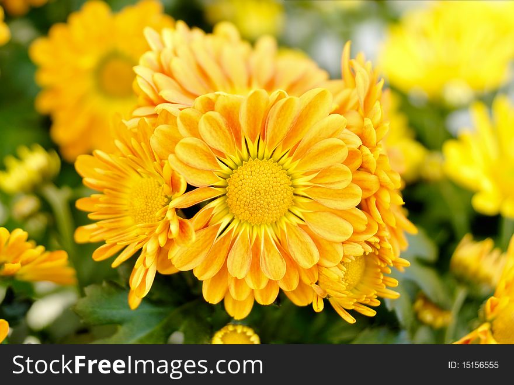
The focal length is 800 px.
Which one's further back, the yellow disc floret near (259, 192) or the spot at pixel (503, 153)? spot at pixel (503, 153)
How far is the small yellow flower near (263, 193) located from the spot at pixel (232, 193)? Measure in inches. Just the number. 0.3
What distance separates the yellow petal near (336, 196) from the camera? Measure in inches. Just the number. 7.4
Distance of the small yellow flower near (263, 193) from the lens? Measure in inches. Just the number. 7.5
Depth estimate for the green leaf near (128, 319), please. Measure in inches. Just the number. 8.2
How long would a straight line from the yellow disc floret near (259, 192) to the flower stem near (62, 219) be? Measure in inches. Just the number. 3.6
